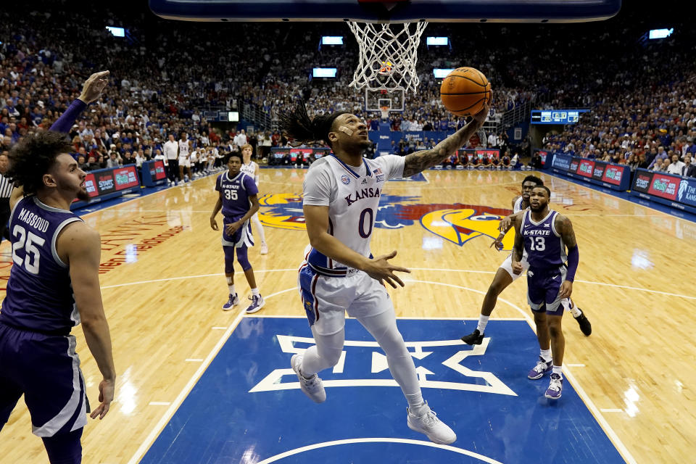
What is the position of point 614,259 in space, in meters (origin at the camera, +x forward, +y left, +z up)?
(9.20, -4.81, -0.49)

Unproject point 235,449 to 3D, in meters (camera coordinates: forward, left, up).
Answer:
(3.82, 0.84, -1.63)

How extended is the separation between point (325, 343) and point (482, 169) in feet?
76.6

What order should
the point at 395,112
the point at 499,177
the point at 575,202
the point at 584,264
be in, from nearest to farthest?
1. the point at 584,264
2. the point at 575,202
3. the point at 499,177
4. the point at 395,112

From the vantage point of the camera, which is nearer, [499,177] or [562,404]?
[562,404]

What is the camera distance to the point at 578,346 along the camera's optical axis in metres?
5.64

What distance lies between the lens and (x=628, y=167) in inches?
675

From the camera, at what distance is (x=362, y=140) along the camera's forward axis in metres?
3.10

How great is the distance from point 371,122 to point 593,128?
468 inches

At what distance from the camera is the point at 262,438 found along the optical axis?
395cm

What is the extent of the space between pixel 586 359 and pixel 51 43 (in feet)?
91.0

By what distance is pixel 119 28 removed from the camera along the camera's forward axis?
32.0m

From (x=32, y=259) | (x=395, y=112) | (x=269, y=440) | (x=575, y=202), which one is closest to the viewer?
(x=32, y=259)

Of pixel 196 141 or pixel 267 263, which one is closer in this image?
pixel 267 263

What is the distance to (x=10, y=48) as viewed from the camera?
69.2ft

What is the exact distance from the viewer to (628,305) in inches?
270

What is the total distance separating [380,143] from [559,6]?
2218cm

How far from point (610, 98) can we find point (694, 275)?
81.7 ft

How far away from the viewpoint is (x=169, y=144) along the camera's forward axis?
1831 cm

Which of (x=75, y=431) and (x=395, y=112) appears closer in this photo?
(x=75, y=431)

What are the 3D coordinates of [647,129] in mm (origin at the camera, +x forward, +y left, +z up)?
(22547, -13266, 4540)

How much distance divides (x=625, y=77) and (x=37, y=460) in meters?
35.0

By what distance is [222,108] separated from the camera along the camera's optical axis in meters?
32.1
